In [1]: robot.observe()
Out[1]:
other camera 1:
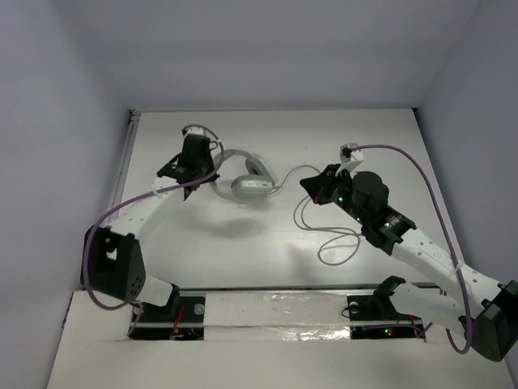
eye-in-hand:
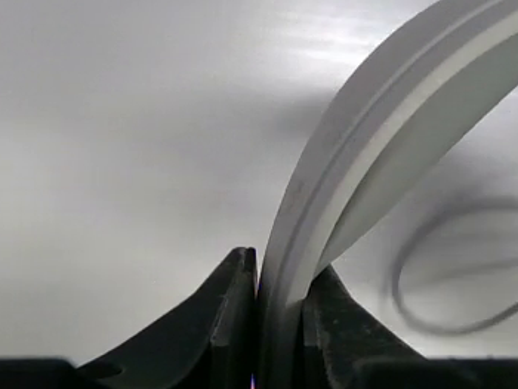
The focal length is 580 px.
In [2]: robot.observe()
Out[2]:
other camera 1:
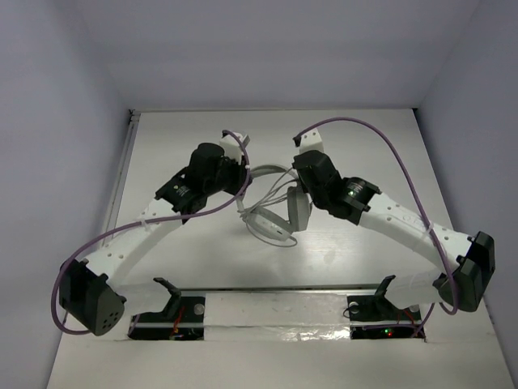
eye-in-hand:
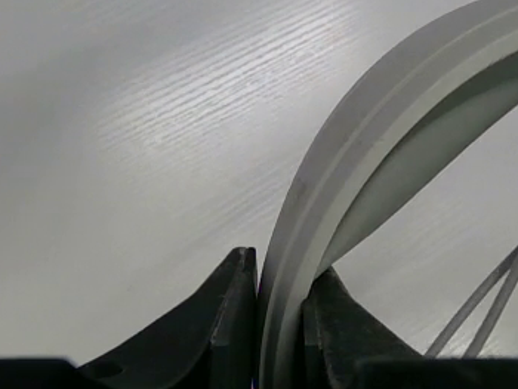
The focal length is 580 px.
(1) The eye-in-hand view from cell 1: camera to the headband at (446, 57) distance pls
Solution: 107 mm
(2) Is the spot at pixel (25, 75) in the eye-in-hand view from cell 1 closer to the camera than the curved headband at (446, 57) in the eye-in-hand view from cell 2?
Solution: no
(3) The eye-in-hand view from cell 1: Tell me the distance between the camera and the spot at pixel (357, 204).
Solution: 117 mm
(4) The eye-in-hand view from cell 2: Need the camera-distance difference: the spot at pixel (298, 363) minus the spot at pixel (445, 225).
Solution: -268 mm
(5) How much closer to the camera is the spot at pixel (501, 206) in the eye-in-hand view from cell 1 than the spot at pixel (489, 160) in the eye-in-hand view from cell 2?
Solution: 90 mm
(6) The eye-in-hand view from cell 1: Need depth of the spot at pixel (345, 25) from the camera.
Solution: 287 mm
